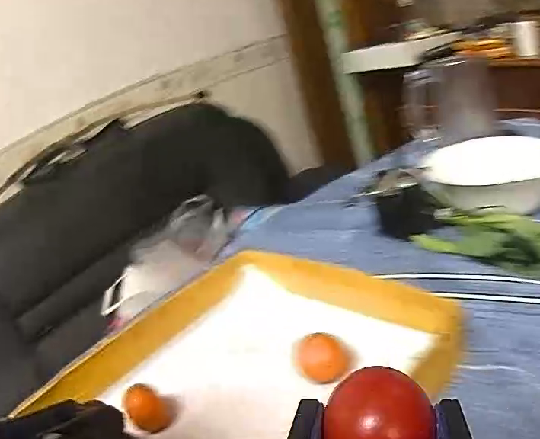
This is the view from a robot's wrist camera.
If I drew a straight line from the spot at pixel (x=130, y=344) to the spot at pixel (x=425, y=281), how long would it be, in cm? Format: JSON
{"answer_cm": 25}
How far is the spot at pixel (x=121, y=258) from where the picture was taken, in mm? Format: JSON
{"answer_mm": 1088}
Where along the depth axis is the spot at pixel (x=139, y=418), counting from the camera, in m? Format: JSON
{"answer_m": 0.29}
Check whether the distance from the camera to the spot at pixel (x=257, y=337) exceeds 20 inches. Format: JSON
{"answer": false}
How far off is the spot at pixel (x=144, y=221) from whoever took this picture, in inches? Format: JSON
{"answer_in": 45}
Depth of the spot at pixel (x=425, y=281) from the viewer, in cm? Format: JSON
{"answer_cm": 35}
